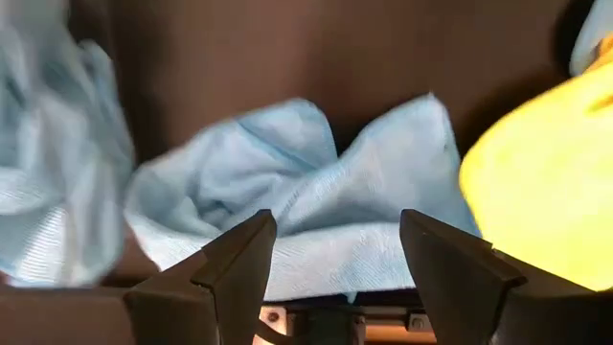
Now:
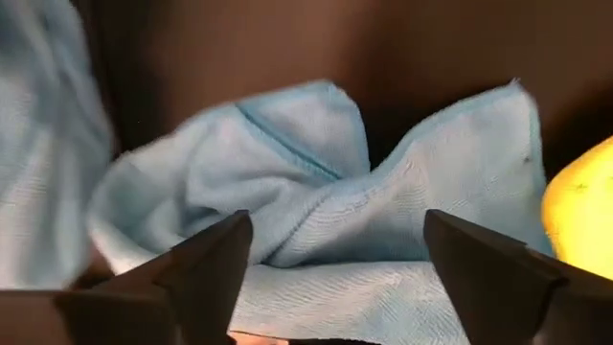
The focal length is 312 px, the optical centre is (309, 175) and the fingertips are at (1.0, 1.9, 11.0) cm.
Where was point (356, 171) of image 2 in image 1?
[328, 163]
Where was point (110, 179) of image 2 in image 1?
[138, 184]
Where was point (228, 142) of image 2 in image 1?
[231, 149]
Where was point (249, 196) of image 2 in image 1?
[250, 188]
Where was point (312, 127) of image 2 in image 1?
[294, 134]
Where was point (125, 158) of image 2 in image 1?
[147, 167]
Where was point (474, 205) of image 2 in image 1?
[414, 181]
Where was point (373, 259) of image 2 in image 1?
[344, 222]
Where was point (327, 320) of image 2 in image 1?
[315, 275]
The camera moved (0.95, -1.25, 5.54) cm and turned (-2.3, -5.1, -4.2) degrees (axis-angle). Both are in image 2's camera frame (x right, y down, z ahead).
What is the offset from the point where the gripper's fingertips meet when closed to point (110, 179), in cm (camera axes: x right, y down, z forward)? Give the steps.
Same point in image 1: (138, 184)
Lens distortion: small
Without the rotation = (138, 184) rotated by (2.3, 5.1, 4.2) degrees = (173, 160)
Shift in x = 173 - 110 = 63 px
Pixels from centre = 173 - 309 = -136 px
Depth = (focal length * move right - pixels from centre * move ahead) / shift = (312 * 0.95 - (-136) * 5.54) / 63 = (296.4 - (-753.44)) / 63 = 1049.84 / 63 = 16.7 cm
Right of the camera = (x - centre x) * depth / focal length = (110 - 309) * 16.7 / 312 = -10.7 cm
Down from the camera = (y - centre y) * depth / focal length = (179 - 175) * 16.7 / 312 = 0.2 cm
Offset = (right, down, depth) - fingertips = (-10.7, 0.2, 16.7) - (1.0, 1.9, 11.0) = (-11.7, -1.7, 5.7) cm
Between the fingers? no
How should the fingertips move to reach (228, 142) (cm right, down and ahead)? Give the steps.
Same point in image 1: (231, 149)
Lens distortion: small
Without the rotation = (231, 149) rotated by (2.3, 5.1, 4.2) degrees = (262, 132)
Shift in x = 262 - 228 = 34 px
Pixels from centre = 262 - 309 = -47 px
Depth = (focal length * move right - pixels from centre * move ahead) / shift = (312 * 0.95 - (-47) * 5.54) / 34 = (296.4 - (-260.38)) / 34 = 556.78 / 34 = 16.4 cm
Right of the camera = (x - centre x) * depth / focal length = (228 - 309) * 16.4 / 312 = -4.3 cm
Down from the camera = (y - centre y) * depth / focal length = (142 - 175) * 16.4 / 312 = -1.7 cm
Offset = (right, down, depth) - fingertips = (-4.3, -1.7, 16.4) - (1.0, 1.9, 11.0) = (-5.3, -3.6, 5.4) cm
Between the fingers? no
